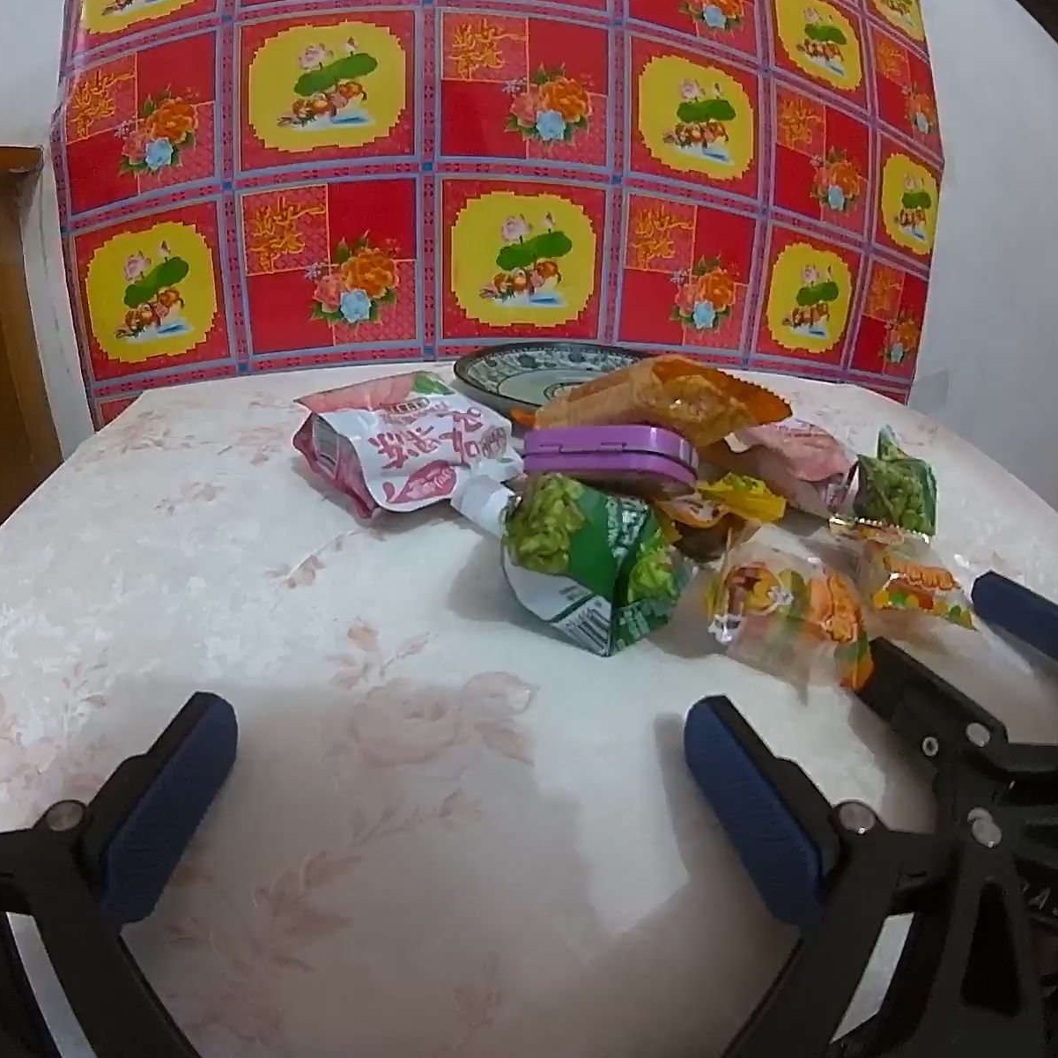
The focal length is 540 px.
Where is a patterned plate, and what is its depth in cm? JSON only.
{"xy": [507, 375], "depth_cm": 33.6}
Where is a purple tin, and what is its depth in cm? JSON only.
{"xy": [635, 459], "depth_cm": 15.7}
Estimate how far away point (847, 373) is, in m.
0.45
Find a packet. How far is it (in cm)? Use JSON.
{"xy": [395, 439], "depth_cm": 18.0}
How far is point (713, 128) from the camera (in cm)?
30.9
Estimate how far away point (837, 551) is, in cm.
17.5
